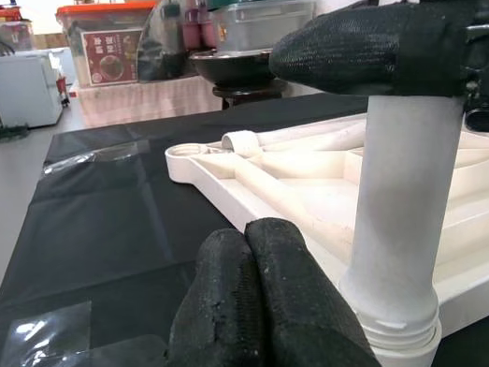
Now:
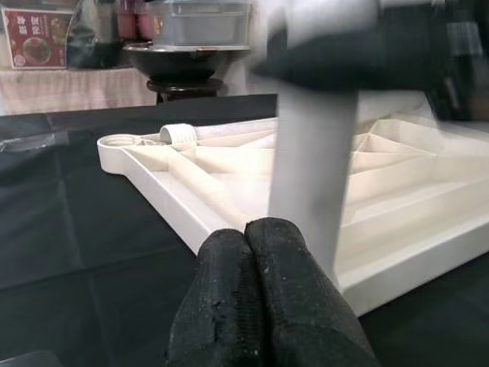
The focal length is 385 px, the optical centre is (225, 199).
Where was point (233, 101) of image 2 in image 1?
[298, 102]
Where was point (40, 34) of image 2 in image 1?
[114, 51]
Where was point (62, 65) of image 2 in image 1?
[133, 78]
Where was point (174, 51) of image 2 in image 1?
[238, 57]
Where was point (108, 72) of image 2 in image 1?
[176, 82]
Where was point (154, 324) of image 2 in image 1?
hidden
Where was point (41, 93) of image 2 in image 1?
[116, 106]
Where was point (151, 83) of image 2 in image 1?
[216, 89]
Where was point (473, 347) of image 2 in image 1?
out of view
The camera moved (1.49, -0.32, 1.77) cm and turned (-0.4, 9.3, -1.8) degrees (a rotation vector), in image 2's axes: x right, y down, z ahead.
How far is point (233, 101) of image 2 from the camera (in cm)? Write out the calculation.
Same point in image 1: (298, 102)
Lens distortion: small
With the camera's turn undone = (298, 102) rotated by (0.4, -9.3, 1.8) degrees = (238, 102)
Disparity in x = 238 − 233 = 5 px, too small to triangulate
Estimated depth ≈ 84.2 cm
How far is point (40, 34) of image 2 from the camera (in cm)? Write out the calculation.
Same point in image 1: (114, 51)
Lens distortion: small
With the camera's turn undone = (114, 51) rotated by (0.4, -9.3, 1.8) degrees = (47, 34)
Disparity in x = 47 − 40 = 7 px, too small to triangulate
Estimated depth ≈ 113.8 cm
